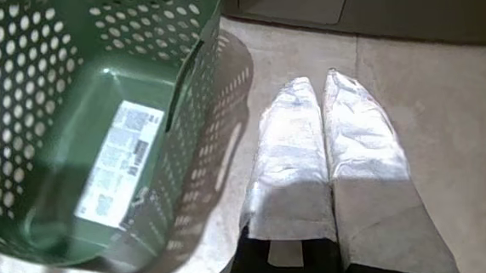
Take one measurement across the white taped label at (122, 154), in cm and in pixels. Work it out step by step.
Physical span ~ 19.1 cm
Opposite edges: (96, 222), (142, 105)
Apparent span = sqrt((142 - 96)**2 + (222 - 105)**2) = 126 px
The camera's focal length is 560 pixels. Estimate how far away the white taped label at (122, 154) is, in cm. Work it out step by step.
Depth = focal length * physical span / apparent span = 560 * 19.1 / 126 = 84.9 cm
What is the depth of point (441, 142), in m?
0.880
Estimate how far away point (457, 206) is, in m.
0.841
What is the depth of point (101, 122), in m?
0.867
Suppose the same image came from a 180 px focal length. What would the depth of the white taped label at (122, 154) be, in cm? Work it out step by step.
Depth = focal length * physical span / apparent span = 180 * 19.1 / 126 = 27.3 cm
